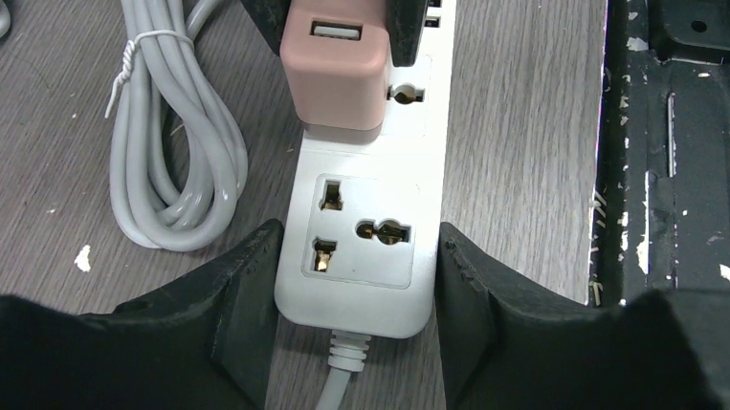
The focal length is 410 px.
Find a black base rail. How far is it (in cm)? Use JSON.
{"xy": [684, 142], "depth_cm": 16.7}
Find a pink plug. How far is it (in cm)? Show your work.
Location: (335, 56)
Endpoints: (281, 41), (389, 41)
Size in pixels = 389 - 281 = 108 px
Actual size ≈ 2.6 cm
Distance from the camera = focal length * actual size / size in pixels = 410 * 2.6 / 108 = 9.9 cm
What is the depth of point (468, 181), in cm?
16.6
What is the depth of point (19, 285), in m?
0.160
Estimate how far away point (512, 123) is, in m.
0.174
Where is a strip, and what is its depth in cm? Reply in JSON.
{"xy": [364, 228], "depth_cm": 13.0}
